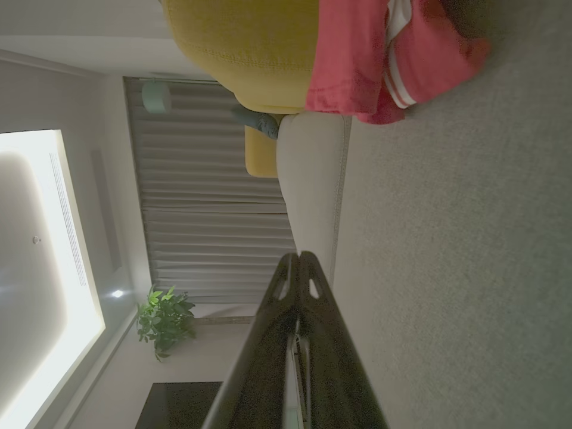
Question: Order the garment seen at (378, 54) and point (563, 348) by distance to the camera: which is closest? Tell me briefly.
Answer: It looks like point (563, 348) is nearer.

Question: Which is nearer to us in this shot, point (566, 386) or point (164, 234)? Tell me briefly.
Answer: Point (566, 386) is closer to the camera.

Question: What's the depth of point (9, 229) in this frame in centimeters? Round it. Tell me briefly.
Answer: Approximately 224 cm.

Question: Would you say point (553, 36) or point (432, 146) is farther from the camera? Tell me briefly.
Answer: My answer is point (432, 146).

